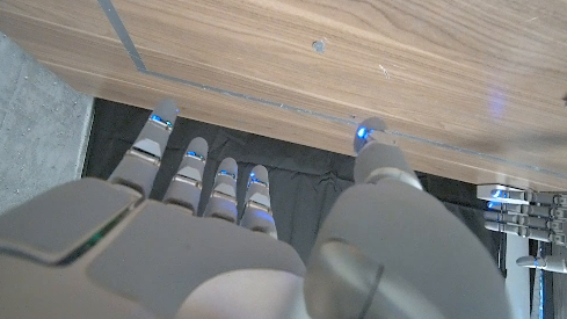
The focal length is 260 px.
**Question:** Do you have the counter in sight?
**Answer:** yes

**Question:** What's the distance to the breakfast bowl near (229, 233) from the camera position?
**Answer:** I'd need a view that shows the breakfast bowl, and this one doesn't.

